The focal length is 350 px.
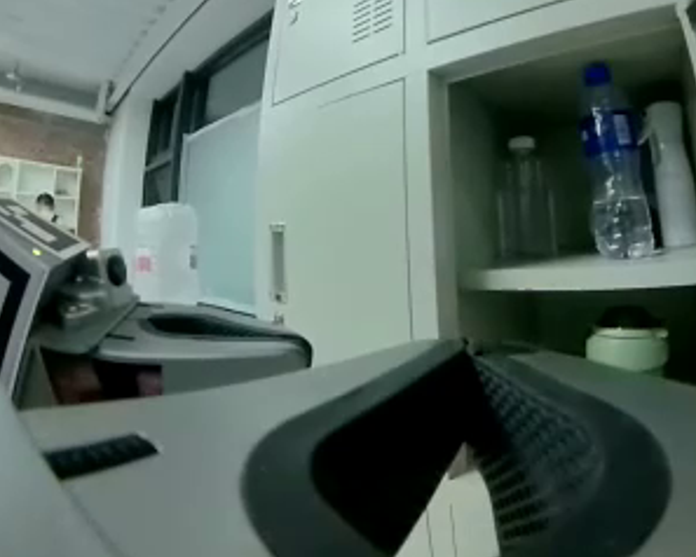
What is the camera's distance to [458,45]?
276 mm

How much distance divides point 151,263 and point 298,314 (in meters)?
1.183

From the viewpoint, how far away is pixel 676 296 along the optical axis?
415 millimetres

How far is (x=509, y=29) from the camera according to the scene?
0.771ft

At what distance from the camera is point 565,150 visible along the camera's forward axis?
487 mm

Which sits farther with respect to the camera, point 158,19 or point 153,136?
point 153,136

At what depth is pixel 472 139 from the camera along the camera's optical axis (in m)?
0.419

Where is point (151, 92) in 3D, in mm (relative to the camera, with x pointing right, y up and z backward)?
(-2057, 1653, -3196)

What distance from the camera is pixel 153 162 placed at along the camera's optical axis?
327.6cm

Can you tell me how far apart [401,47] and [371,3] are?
0.096m

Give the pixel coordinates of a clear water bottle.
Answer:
[610, 169]

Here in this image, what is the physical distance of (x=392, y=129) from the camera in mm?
346

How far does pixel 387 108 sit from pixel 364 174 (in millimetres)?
76

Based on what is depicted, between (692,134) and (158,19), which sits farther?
(158,19)

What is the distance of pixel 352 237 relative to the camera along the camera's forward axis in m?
0.403

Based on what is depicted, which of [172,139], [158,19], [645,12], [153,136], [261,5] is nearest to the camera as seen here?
[645,12]

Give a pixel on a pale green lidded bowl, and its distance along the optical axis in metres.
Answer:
(629, 342), 0.288 metres

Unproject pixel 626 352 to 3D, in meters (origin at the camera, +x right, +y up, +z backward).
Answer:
(0.262, -0.092, -0.289)

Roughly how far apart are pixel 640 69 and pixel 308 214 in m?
0.466
